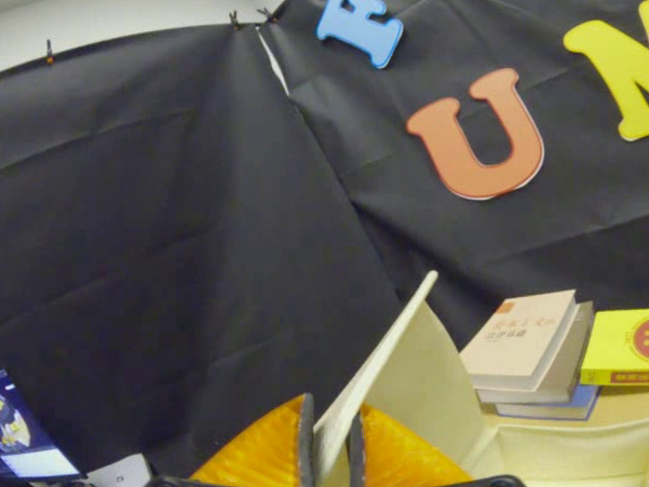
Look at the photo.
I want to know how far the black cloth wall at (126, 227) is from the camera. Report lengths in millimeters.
about 778 mm

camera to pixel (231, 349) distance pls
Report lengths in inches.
about 33.1 in

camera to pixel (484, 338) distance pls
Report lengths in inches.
about 23.4 in

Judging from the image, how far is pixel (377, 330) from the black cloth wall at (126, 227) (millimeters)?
about 777 mm

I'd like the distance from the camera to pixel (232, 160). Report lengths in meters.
about 0.957 m

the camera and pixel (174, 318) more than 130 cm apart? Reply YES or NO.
NO

